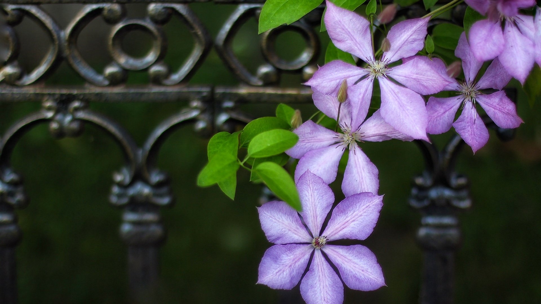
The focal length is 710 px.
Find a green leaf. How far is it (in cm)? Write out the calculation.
Pixel: (271, 143)
Edges: (248, 150), (297, 136)
Span in the image = sqrt((297 - 248)^2 + (150 - 136)^2) = 51 px
True span: about 4.3 cm
Distance = focal length * true span / span in the image = 710 * 4.3 / 51 = 59.9 cm
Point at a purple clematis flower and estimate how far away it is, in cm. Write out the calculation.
Pixel: (335, 143)
Edges: (285, 151), (411, 140)
Span in the image = sqrt((411 - 285)^2 + (151 - 140)^2) = 126 px
True span: about 11.3 cm
Distance = focal length * true span / span in the image = 710 * 11.3 / 126 = 63.7 cm
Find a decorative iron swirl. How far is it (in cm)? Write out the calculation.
Pixel: (268, 48)
Edges: (216, 40), (317, 55)
Span in the image = sqrt((317 - 216)^2 + (55 - 40)^2) = 102 px
True span: about 10.8 cm
Distance = focal length * true span / span in the image = 710 * 10.8 / 102 = 75.2 cm
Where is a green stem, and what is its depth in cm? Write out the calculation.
Pixel: (372, 32)
Edges: (371, 14), (374, 59)
Span in the image = sqrt((374 - 371)^2 + (59 - 14)^2) = 45 px
True span: about 4.0 cm
Distance = focal length * true span / span in the image = 710 * 4.0 / 45 = 63.1 cm
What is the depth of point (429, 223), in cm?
77.3
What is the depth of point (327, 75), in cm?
60.8
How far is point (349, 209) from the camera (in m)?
0.623
